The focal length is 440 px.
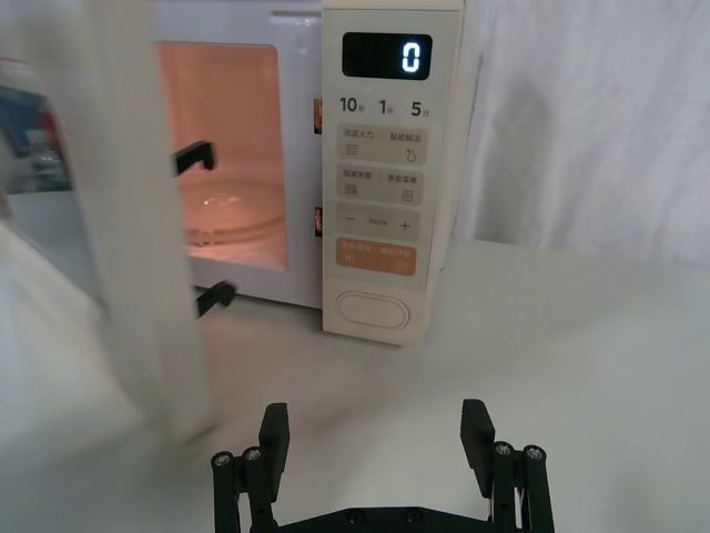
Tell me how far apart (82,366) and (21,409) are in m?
0.046

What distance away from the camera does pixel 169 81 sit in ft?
1.946

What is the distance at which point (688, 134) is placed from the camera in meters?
0.522

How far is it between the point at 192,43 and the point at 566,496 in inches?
14.29

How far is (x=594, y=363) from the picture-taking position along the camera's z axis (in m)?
0.355

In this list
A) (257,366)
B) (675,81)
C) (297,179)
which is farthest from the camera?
(675,81)

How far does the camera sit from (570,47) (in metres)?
0.519

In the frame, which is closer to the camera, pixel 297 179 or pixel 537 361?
pixel 297 179

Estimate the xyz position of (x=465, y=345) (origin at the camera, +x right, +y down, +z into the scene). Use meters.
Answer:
(0.094, 0.065, 0.371)

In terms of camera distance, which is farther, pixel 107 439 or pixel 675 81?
pixel 675 81

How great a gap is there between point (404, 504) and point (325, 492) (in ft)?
0.148

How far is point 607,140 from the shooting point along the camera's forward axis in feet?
1.799

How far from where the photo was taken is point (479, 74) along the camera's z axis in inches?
21.90

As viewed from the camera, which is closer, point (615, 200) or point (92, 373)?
point (92, 373)

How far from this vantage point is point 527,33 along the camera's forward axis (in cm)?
52.4

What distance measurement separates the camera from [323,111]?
0.279 m

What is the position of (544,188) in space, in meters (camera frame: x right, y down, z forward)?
(0.260, -0.111, 0.595)

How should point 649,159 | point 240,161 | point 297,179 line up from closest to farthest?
point 297,179 → point 649,159 → point 240,161

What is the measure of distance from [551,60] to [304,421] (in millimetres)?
509

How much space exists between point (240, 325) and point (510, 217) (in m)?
0.424

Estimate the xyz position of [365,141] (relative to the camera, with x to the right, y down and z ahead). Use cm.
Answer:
(0.7, -8.2, 28.1)

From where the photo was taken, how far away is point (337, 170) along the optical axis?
11.60 inches
